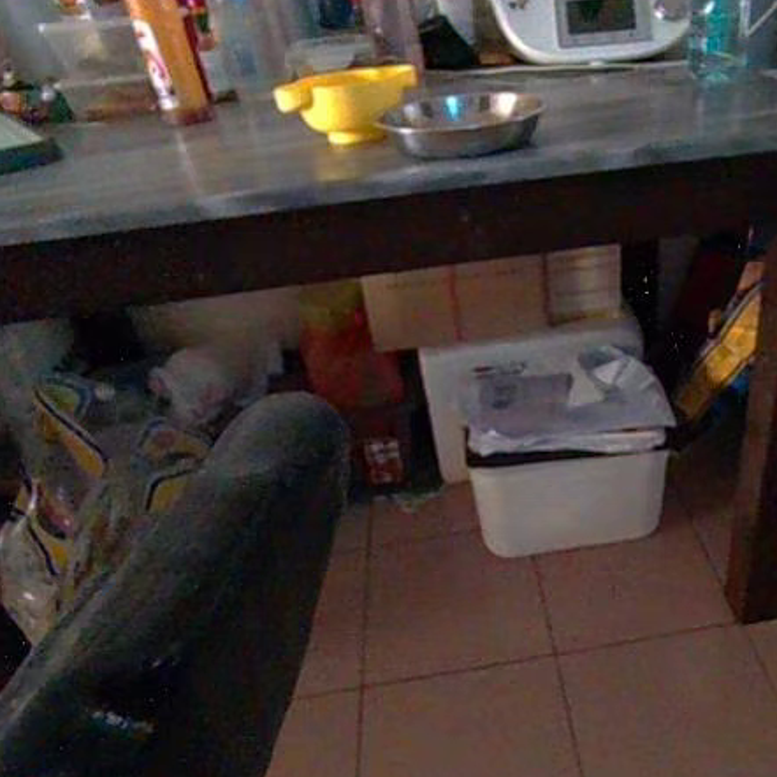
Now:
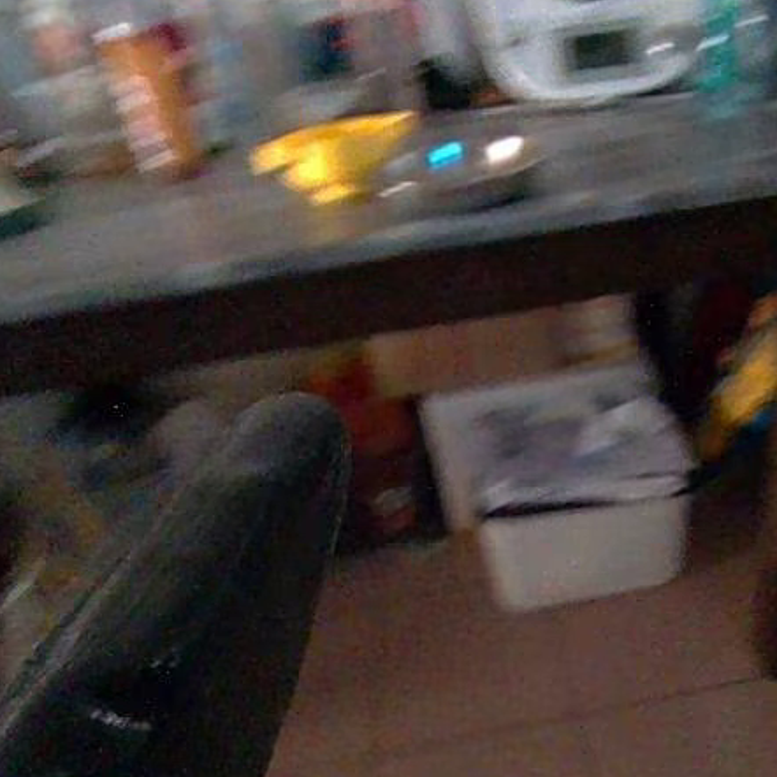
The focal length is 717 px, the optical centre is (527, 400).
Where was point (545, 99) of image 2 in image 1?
[546, 61]
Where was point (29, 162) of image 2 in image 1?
[32, 103]
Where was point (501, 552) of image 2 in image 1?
[490, 500]
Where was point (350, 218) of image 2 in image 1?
[353, 161]
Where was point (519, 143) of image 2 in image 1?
[520, 95]
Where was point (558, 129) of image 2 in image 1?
[557, 88]
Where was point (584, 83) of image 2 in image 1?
[583, 47]
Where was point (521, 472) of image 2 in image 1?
[511, 422]
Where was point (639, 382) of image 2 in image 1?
[626, 343]
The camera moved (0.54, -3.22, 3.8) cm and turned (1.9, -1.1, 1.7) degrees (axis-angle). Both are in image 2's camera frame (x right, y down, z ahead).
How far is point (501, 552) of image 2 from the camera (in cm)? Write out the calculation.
In image 1: (490, 500)
Lens distortion: small
Corrected for the turn = (490, 500) rotated by (-1.9, 1.1, -1.7) degrees = (507, 525)
Disparity in y = 525 - 552 = -27 px
Pixels from centre = 525 - 400 = 125 px
Depth = (focal length × move down - pixels from centre × move ahead) / disparity = (717 × (-3.22) - 125 × 3.8) / (-27) = (-2308.74 - 475) / (-27) = -2783.74 / (-27) = 103.1 cm
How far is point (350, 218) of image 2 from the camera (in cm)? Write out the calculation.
In image 1: (353, 161)
Lens distortion: small
Corrected for the turn = (353, 161) rotated by (-1.9, 1.1, -1.7) degrees = (363, 193)
Disparity in y = 193 - 218 = -25 px
Pixels from centre = 193 - 400 = -207 px
Depth = (focal length × move down - pixels from centre × move ahead) / disparity = (717 × (-3.22) - (-207) × 3.8) / (-25) = (-2308.74 - (-786.6)) / (-25) = -1522.14 / (-25) = 60.9 cm
